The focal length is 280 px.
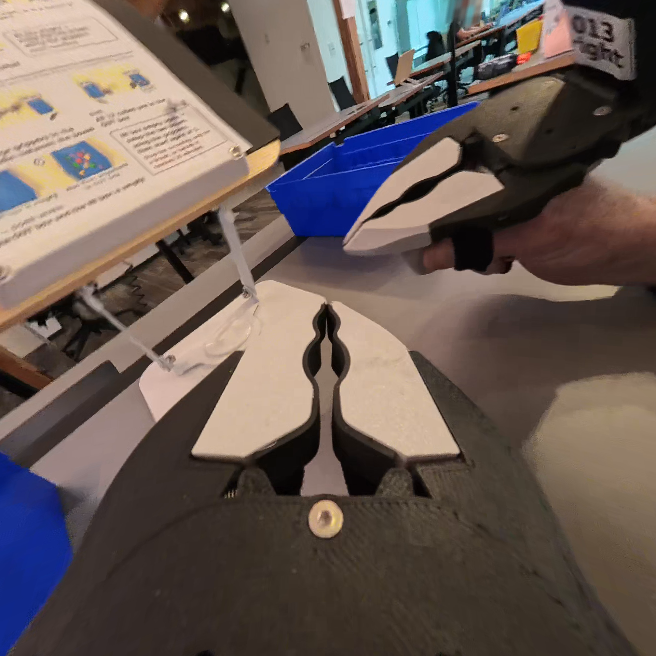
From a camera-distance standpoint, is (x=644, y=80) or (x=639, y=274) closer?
(x=644, y=80)

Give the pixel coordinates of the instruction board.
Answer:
(89, 117)

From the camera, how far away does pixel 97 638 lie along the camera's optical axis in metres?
0.037

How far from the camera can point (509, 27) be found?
4243 millimetres

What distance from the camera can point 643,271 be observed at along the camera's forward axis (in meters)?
0.175

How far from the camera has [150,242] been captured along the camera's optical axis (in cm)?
22.2

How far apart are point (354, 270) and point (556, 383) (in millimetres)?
254

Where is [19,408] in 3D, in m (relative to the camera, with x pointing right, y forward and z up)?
(-0.464, 0.414, -0.121)

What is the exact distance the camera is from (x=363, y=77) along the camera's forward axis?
3.662 metres

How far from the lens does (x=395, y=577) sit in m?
0.042

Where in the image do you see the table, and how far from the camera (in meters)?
(496,347), 0.219 meters

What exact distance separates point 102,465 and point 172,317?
25.2 centimetres

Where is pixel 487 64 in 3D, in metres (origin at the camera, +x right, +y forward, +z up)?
(0.704, 1.218, 1.167)

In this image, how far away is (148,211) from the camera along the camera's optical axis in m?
0.208

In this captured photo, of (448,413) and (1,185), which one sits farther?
(1,185)

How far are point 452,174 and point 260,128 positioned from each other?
0.226 m

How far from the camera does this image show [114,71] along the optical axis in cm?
25.7

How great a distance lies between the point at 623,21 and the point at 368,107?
2827 millimetres

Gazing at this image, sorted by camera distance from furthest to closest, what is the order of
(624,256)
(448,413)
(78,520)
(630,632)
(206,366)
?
(206,366)
(78,520)
(624,256)
(630,632)
(448,413)
